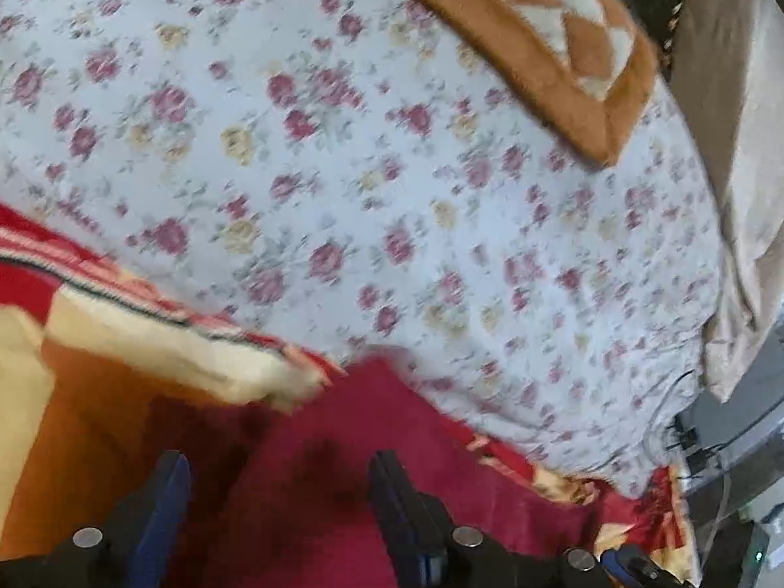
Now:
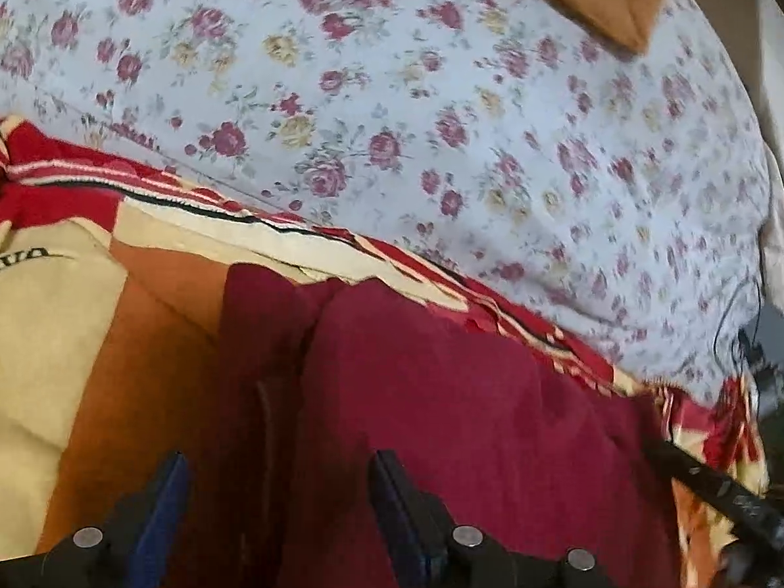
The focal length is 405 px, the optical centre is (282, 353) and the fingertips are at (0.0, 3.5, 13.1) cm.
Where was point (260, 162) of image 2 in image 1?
[199, 263]
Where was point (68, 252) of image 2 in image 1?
out of view
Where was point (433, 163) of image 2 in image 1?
[373, 278]
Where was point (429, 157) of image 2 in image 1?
[371, 272]
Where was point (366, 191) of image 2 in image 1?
[302, 302]
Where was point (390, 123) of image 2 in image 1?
[336, 235]
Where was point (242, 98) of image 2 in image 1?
[190, 194]
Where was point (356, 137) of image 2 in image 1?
[299, 247]
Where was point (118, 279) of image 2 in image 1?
[46, 387]
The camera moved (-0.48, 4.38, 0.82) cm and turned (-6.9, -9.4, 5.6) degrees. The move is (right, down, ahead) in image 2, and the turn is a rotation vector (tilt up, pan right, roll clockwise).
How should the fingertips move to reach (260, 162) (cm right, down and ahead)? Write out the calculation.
In image 1: (199, 263)
Lens distortion: too large to triangulate
Depth by eye ≈ 26.7 cm
Right of the camera ≈ -1.6 cm
Down from the camera ≈ -13.7 cm
From the fingertips = (right, down, depth) - fingertips = (-1.6, -13.7, 26.7) - (0.0, 3.5, 13.1) = (-1.6, -17.2, 13.6) cm
Between the fingers? no
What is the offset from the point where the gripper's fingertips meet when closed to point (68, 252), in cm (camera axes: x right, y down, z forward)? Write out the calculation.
In image 1: out of view, so can't triangulate
Depth by eye ≈ 19.6 cm
Right of the camera ≈ -11.8 cm
Down from the camera ≈ -5.6 cm
From the fingertips = (right, down, depth) - fingertips = (-11.8, -5.6, 19.6) - (0.0, 3.5, 13.1) = (-11.8, -9.1, 6.5) cm
Between the fingers? no
